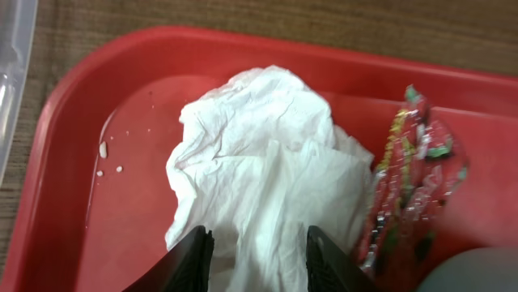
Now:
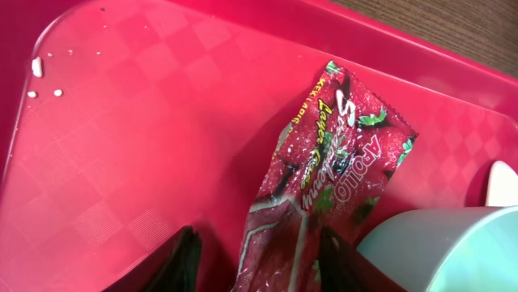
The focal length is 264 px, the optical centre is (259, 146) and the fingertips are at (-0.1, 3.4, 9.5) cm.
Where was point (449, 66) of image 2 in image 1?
[488, 87]
